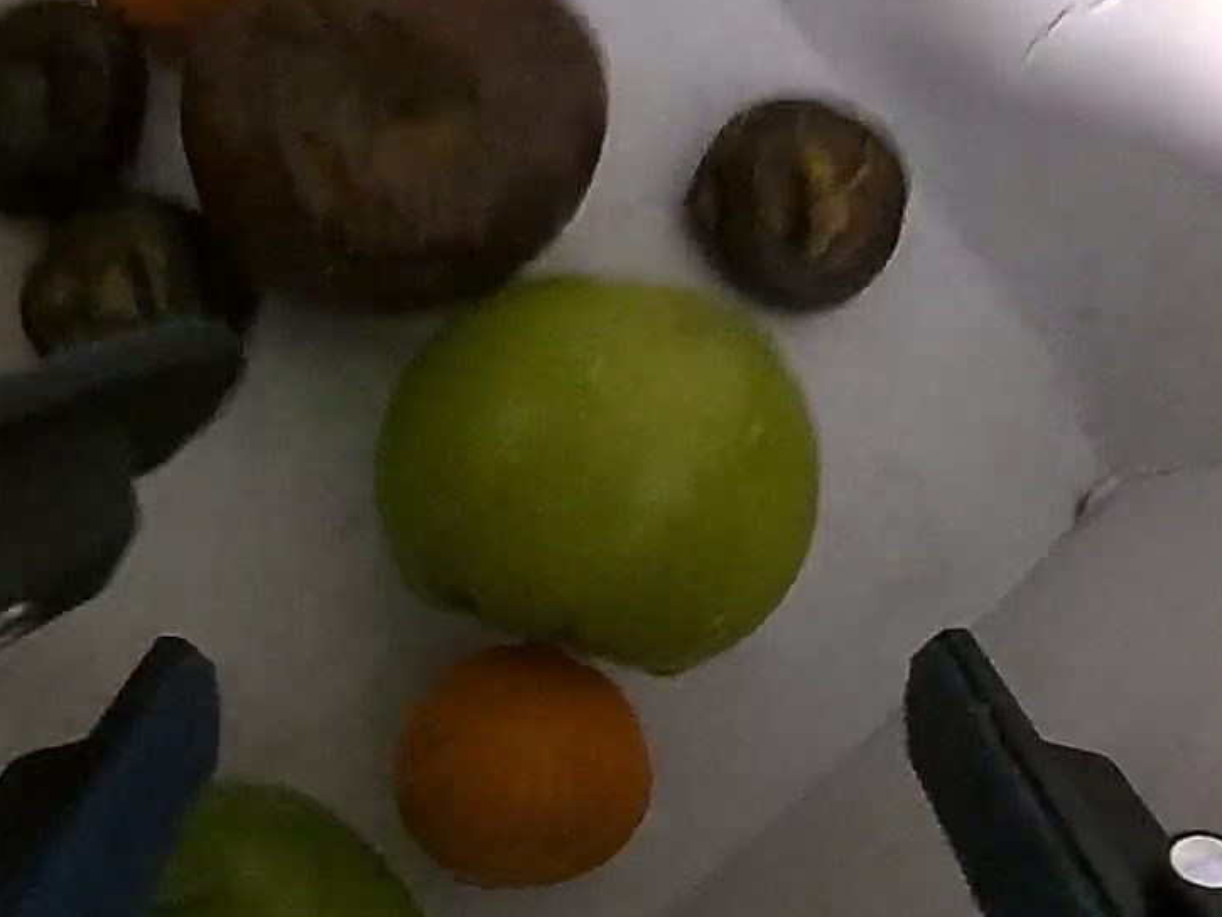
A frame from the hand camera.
Knock the green apple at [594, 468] into the dark fruit at [397, 117]: which way does the dark fruit at [397, 117] go on camera, right or left?
A: left
B: right
A: left
After trading the spots of the green apple and the dark fruit at [397, 117], which way would the green apple have moved in the picture, left or right?
A: left
B: right
A: left
If this photo were flipped upside down, would the orange at [520, 765] appear above the green apple?
A: no
B: yes
B: yes
Suppose the image is rotated 180 degrees. Which of the dark fruit at [397, 117] or the green apple would end up nearer the bottom edge?
A: the dark fruit
B: the green apple
A: the dark fruit
